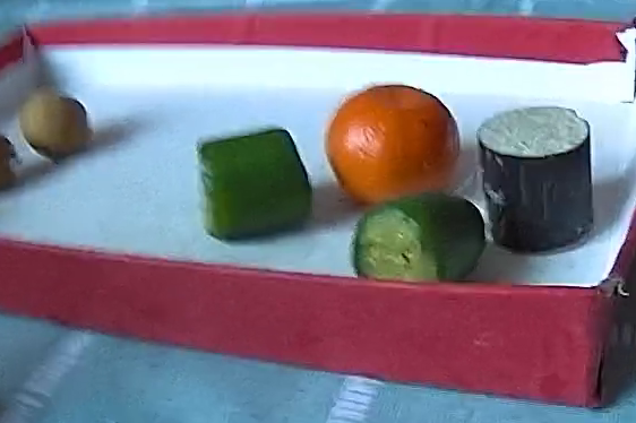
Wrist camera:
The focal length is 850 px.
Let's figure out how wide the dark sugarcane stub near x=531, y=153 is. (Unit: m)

0.033

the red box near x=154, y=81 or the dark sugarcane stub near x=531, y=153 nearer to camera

dark sugarcane stub

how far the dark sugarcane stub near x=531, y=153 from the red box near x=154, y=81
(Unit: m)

0.232

